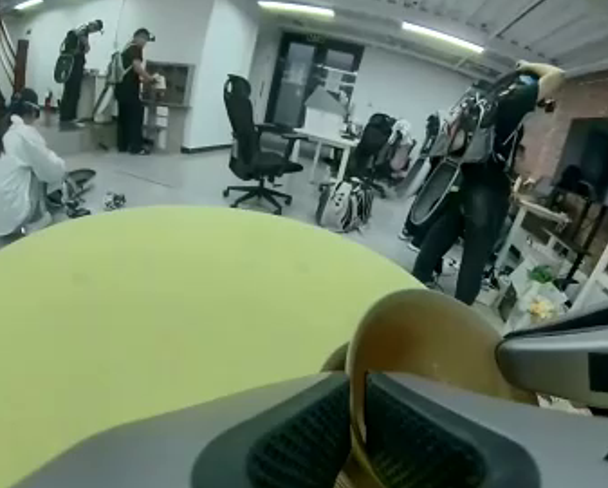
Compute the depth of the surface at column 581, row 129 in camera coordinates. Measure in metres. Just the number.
1.69

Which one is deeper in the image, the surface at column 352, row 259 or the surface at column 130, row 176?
surface at column 130, row 176

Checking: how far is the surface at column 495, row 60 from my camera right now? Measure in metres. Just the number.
3.62

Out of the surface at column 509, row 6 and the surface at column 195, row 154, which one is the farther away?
surface at column 195, row 154

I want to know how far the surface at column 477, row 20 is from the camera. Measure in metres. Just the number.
2.86

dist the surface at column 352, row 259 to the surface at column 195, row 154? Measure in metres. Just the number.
4.46

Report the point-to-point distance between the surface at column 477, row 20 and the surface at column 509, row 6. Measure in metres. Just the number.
0.79

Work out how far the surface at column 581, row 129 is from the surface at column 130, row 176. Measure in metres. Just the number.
4.68

